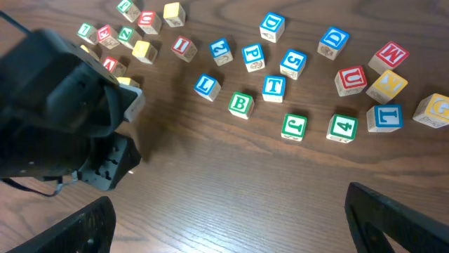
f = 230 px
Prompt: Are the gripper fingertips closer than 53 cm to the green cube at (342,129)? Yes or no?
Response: yes

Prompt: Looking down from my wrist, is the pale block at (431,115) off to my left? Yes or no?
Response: no

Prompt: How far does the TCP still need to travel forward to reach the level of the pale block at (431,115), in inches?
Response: 7.4 in

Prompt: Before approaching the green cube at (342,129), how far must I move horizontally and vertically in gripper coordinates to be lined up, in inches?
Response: 6.2 in to the right, 2.3 in down

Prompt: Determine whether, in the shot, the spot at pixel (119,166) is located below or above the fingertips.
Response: above

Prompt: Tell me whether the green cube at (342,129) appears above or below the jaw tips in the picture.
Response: above

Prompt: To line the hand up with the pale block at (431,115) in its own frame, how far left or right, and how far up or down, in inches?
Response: 10.1 in to the right, 1.3 in down

